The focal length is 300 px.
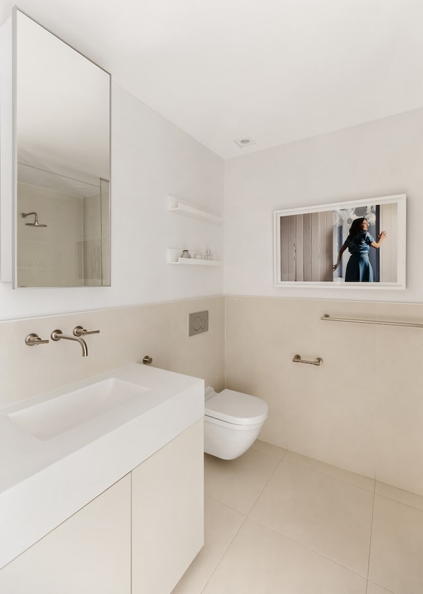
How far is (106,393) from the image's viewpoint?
4.52 ft

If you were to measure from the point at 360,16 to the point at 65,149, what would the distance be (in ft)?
4.20

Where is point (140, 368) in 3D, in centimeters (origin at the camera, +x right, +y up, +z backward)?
(-36, -36, -154)

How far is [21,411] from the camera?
108 centimetres

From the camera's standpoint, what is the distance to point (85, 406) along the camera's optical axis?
1.29 meters

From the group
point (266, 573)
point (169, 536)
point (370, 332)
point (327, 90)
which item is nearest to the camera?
point (169, 536)

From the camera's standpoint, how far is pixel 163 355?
1845 millimetres

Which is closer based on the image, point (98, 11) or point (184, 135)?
point (98, 11)

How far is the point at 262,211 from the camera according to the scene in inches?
91.6

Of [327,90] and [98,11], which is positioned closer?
[98,11]

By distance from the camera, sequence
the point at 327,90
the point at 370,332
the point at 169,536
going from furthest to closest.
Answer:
the point at 370,332 > the point at 327,90 > the point at 169,536

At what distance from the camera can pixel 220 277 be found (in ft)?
8.16

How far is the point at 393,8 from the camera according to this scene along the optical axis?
1134 mm

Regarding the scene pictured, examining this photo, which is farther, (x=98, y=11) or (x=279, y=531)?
(x=279, y=531)

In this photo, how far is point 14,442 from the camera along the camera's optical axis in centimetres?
85

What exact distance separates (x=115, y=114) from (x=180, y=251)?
2.69 ft

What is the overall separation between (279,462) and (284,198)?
6.21ft

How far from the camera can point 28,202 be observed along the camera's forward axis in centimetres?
116

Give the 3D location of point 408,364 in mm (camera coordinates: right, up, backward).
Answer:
(1185, -408, -1831)

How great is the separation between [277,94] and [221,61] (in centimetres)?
40

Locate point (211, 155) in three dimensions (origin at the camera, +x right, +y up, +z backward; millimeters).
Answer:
(-3, 1092, -2340)

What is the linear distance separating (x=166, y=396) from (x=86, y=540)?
1.52ft

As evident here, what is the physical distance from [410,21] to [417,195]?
0.88 metres
